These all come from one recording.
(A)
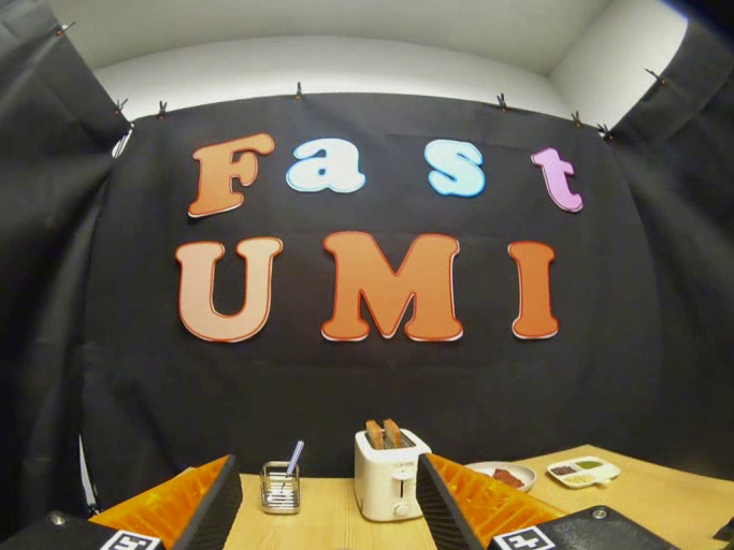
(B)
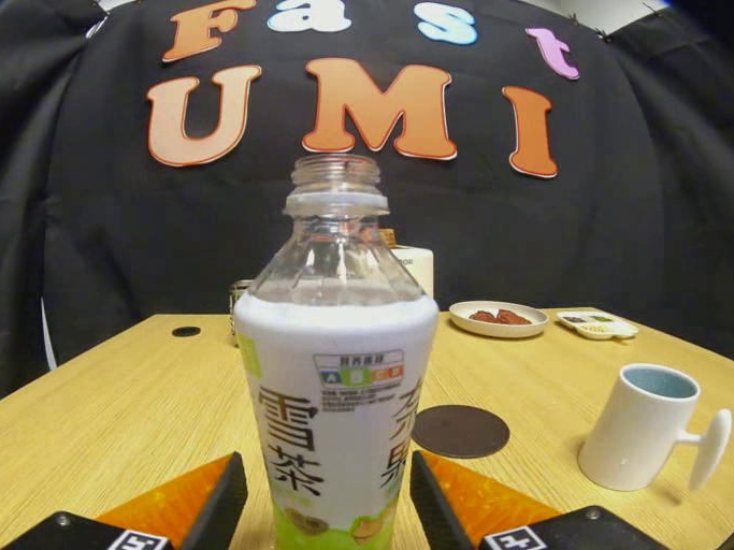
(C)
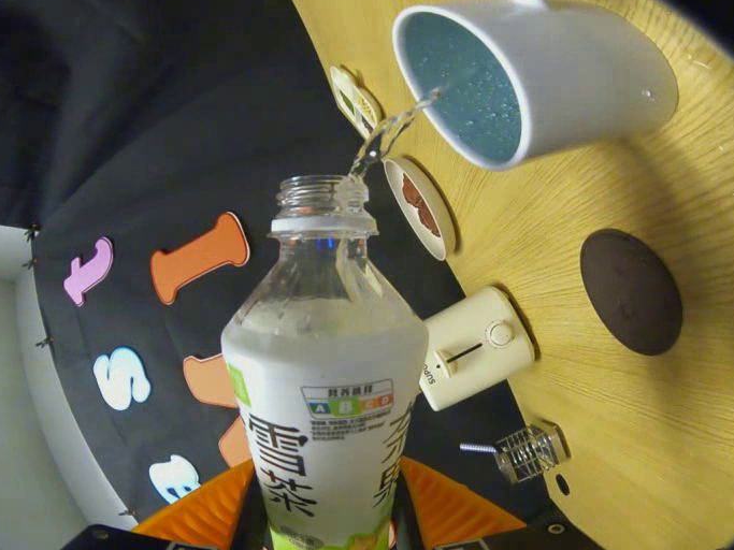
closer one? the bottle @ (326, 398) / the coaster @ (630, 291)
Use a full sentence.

When the bottle @ (326, 398) and the coaster @ (630, 291) are compared by distance to the camera, the closer is the bottle.

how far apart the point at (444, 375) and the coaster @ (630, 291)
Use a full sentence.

The estimated distance from the coaster @ (630, 291) to the point at (444, 375) is 26.2 cm.

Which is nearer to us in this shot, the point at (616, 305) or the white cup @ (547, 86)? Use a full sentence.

In the comparison between the point at (616, 305) and the white cup @ (547, 86), the closer to the camera is the white cup @ (547, 86).

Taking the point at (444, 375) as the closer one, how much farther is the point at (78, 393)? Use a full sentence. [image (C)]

Behind the point at (444, 375), at a greater camera distance, sits the point at (78, 393), by 47.3 cm.

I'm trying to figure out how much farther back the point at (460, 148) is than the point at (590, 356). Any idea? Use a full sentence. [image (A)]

Relative to the point at (590, 356), the point at (460, 148) is further back by 20.7 cm.

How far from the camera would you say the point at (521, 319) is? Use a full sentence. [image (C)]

Looking through the camera, the point at (521, 319) is about 44.4 cm away.

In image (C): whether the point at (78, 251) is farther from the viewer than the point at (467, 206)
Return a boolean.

true

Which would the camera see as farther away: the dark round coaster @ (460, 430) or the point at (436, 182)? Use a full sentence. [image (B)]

Between the dark round coaster @ (460, 430) and the point at (436, 182), the greater distance from the camera belongs to the point at (436, 182).

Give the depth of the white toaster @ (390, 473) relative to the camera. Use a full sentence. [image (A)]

The camera sees the white toaster @ (390, 473) at a depth of 47.9 cm.

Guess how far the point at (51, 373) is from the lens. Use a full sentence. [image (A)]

Seen from the camera, the point at (51, 373) lies at a depth of 60.6 cm.

